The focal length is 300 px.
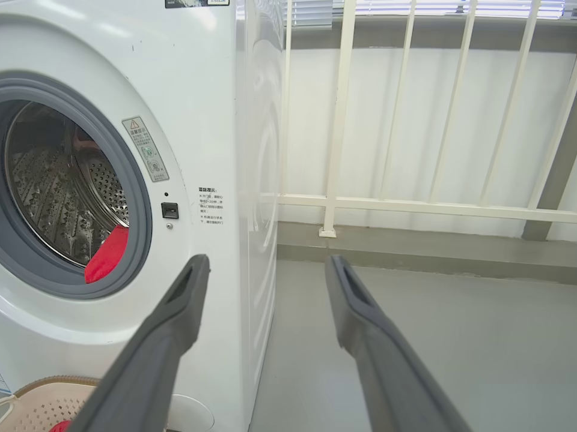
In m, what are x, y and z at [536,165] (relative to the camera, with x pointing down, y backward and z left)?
(-0.206, -1.319, -1.024)

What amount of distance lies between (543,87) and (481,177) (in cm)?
39.3

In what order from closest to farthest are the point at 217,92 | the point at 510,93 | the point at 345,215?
the point at 217,92 < the point at 510,93 < the point at 345,215

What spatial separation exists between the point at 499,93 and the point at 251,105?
1.20m

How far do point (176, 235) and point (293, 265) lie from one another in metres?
0.88

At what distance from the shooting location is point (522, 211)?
1276 millimetres

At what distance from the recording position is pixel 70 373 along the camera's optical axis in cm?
48.2

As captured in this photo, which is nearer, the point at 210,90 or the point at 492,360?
the point at 210,90

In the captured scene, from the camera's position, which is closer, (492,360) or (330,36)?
(492,360)

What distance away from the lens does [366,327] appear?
0.257 feet

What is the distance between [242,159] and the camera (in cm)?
35.8

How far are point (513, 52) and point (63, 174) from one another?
152.1cm

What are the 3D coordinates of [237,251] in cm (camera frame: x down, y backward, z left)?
(4.6, -37.4, 6.7)

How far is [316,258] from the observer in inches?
49.39

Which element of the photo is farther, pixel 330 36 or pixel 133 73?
pixel 330 36

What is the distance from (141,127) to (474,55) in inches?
50.08

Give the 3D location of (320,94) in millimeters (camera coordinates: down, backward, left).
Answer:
(-495, -1261, -124)

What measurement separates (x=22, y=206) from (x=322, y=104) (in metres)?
1.09

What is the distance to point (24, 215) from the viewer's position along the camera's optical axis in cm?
50.4

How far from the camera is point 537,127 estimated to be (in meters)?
1.27

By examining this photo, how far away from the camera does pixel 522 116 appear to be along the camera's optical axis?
1256 millimetres

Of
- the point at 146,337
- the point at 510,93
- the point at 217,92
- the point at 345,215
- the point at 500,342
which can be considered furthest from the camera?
the point at 345,215

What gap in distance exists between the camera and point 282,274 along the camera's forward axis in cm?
114.2
